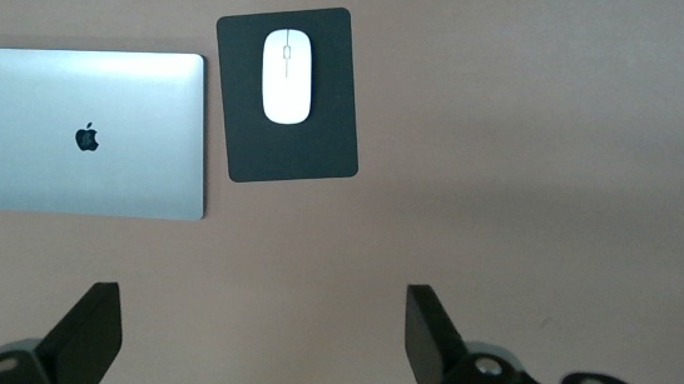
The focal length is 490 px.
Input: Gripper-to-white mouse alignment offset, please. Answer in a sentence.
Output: Along its own axes, the gripper should go toward the white mouse by 0.003 metres to the right and 0.121 metres up.
